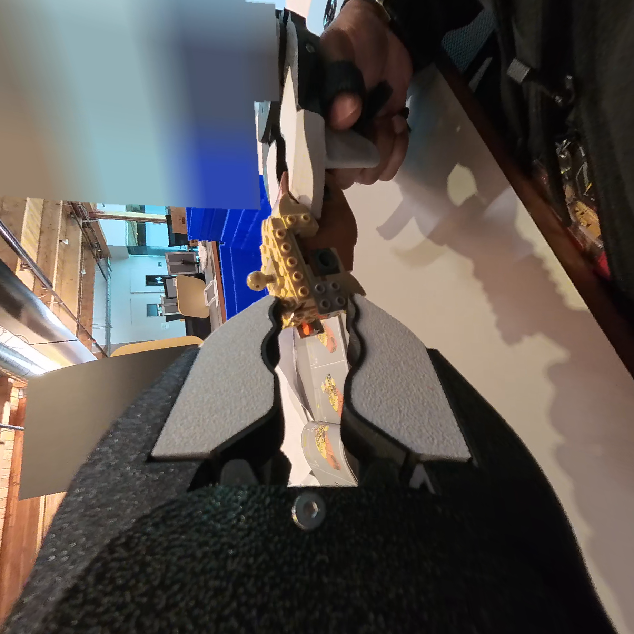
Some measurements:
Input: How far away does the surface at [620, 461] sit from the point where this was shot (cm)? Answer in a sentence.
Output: It's 14.5 centimeters away.
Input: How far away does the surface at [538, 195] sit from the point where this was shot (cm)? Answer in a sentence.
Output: It's 18.2 centimeters away.
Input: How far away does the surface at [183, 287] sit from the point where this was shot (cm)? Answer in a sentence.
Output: It's 213.0 centimeters away.
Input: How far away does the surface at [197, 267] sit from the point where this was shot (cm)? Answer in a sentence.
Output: It's 312.6 centimeters away.
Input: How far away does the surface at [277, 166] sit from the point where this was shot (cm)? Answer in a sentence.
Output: It's 19.6 centimeters away.
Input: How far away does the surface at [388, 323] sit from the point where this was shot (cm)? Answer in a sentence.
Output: It's 10.6 centimeters away.
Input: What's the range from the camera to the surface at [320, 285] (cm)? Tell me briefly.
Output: 13.4 centimeters.
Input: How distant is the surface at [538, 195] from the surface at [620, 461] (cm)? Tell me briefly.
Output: 15.9 centimeters
